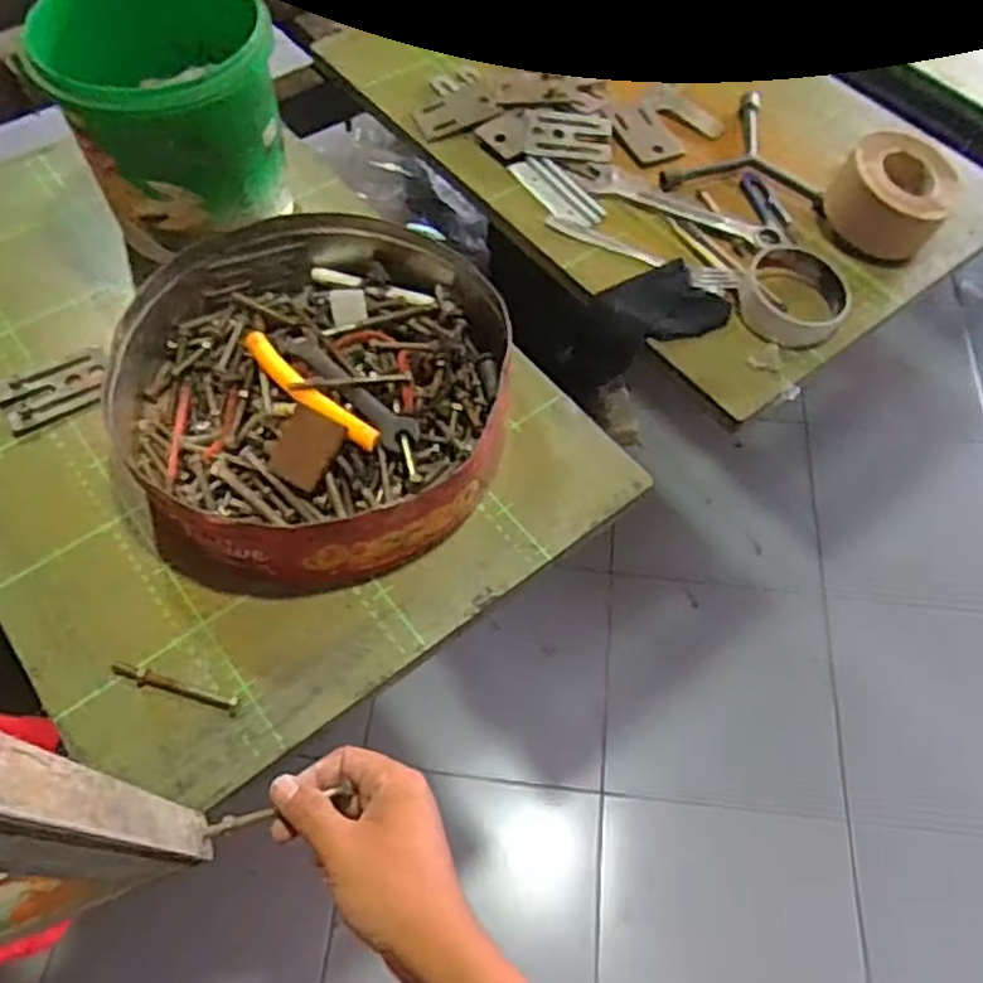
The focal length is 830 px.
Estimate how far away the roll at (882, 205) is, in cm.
69.7
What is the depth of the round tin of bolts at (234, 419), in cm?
57.7
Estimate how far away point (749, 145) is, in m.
0.757
